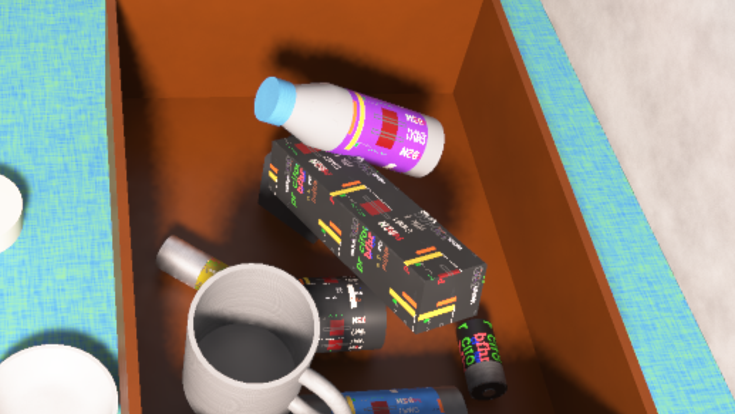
the bottle @ (353, 124) vs the point at (286, 286) closest: point at (286, 286)
sensor-to-battery @ (186, 262) distance (meters): 0.80
range the mug @ (256, 346) to the bottle @ (353, 124) (meters): 0.16
measured depth of the point at (256, 404) (meters): 0.65
closer one (the point at (720, 255), the point at (380, 275)): point at (380, 275)
the mug @ (256, 346) camera range (meters): 0.72
